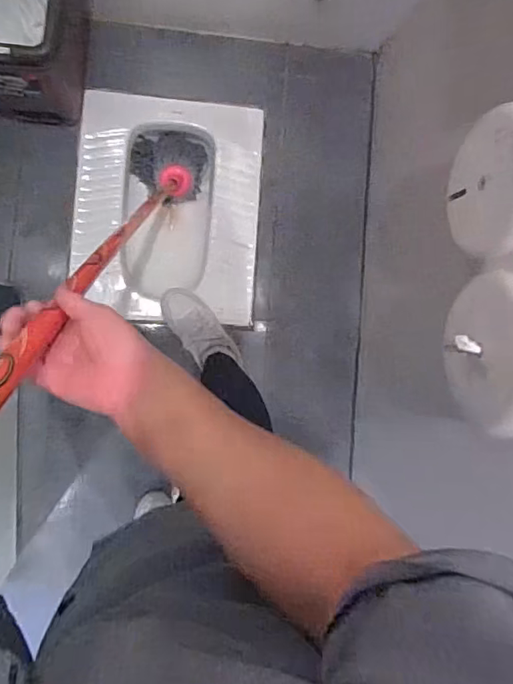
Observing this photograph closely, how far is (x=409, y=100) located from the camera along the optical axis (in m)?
0.90

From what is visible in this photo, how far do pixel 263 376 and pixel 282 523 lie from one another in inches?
34.20

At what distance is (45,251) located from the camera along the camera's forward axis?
1.11 m

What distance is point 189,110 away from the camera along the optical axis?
113.9 centimetres

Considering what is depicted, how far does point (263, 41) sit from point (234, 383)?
0.72 metres

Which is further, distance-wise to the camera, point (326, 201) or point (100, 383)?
point (326, 201)

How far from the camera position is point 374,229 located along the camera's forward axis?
1198mm

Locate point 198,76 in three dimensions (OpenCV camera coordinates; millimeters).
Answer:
(-128, -592, 1097)

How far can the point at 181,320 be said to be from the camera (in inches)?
42.86

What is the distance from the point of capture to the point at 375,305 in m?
1.20

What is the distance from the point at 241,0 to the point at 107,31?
0.29 meters

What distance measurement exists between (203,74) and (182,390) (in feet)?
3.13

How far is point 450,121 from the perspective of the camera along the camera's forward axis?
85.2 cm

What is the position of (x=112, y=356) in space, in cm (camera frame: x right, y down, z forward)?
(-11.1, 1.1, 40.2)

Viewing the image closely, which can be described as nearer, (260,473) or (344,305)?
(260,473)

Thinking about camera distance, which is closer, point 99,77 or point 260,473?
point 260,473

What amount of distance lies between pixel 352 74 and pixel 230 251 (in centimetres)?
48.6

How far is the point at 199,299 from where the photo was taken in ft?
3.75

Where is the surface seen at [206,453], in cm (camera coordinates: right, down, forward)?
(-3.3, 7.1, 35.3)

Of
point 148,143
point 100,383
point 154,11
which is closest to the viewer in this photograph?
point 100,383

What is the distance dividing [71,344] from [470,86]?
74.0 cm

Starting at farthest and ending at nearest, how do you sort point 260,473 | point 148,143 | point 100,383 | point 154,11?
1. point 148,143
2. point 154,11
3. point 100,383
4. point 260,473

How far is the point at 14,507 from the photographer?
1.07m
